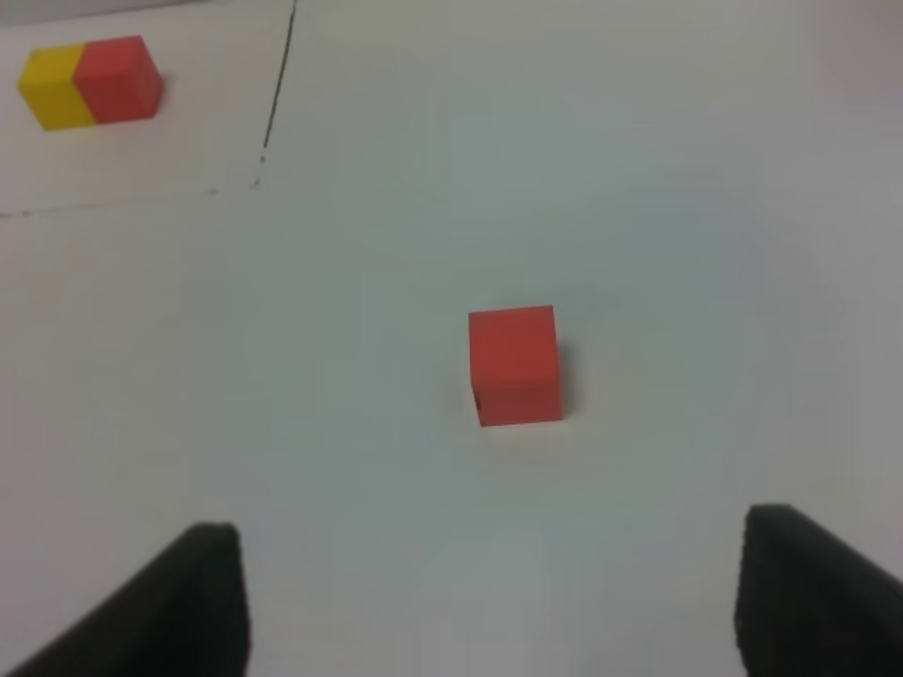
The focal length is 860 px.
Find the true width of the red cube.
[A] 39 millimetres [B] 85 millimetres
[A] 39 millimetres
